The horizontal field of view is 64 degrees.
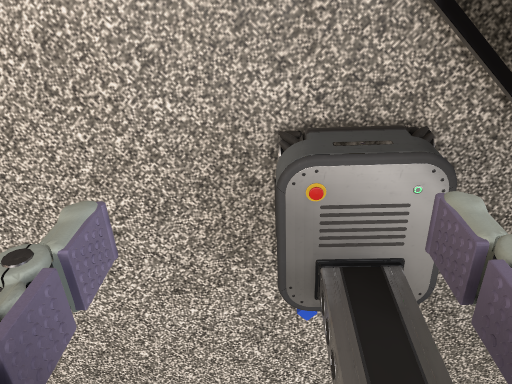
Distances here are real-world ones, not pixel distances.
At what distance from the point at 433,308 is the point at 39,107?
1.407 meters

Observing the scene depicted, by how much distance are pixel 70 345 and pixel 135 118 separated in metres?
0.984

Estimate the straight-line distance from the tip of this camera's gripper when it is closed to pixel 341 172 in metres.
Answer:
0.808

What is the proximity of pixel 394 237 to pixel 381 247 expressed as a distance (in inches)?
1.62

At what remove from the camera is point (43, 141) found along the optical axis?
117.5cm

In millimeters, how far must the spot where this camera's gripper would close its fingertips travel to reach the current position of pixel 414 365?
762

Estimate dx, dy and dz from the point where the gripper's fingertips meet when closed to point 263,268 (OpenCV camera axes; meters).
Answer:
(0.021, 0.245, 1.237)

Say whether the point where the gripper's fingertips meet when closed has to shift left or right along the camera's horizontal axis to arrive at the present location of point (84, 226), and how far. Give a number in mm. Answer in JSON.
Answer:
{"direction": "left", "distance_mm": 55}

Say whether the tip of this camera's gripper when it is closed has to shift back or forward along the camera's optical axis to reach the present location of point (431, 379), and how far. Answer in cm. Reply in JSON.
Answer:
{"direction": "forward", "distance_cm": 60.4}

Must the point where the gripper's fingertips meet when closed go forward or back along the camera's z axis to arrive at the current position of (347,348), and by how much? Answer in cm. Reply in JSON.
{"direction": "forward", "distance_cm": 67.2}

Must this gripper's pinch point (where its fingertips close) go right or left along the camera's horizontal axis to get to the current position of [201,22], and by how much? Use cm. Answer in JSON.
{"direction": "left", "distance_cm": 13.8}

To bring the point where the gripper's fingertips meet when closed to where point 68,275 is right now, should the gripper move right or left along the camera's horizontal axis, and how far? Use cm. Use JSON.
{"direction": "left", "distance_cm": 5.7}

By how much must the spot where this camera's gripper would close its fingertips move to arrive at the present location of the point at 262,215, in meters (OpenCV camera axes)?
(0.016, 0.062, 1.136)

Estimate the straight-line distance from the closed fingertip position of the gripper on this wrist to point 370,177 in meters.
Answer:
0.830

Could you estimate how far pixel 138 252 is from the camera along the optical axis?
4.452ft

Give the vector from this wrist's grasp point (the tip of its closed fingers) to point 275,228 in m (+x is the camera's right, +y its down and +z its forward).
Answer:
(0.052, 0.095, 1.060)

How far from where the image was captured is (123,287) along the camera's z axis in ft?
4.698

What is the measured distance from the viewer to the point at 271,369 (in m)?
1.618

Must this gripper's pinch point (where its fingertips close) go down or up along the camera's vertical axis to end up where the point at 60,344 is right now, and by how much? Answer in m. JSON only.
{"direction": "down", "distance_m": 0.028}

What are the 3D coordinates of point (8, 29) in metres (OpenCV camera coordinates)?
(-0.619, -0.406, 1.031)
